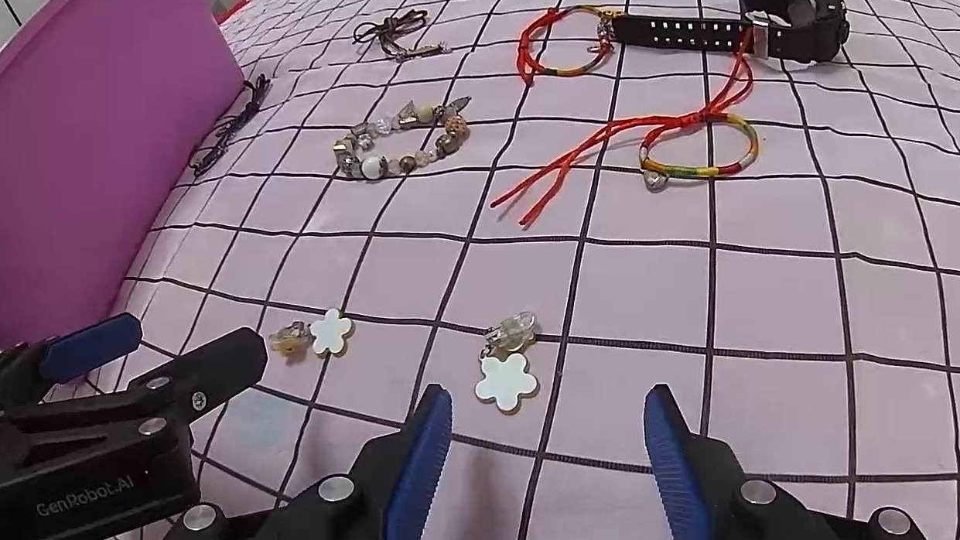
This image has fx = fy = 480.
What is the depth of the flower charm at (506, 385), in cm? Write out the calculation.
Actual span ≈ 2.0 cm
Edges: (502, 411), (513, 353)
Apparent span = √((513 − 502)² + (411 − 353)²) = 59 px
Distance from the camera = focal length × actual span / apparent span = 480 × 2.0 / 59 = 16.3 cm
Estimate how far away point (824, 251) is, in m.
0.153
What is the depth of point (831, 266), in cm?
14.9
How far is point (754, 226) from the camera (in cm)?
16.4
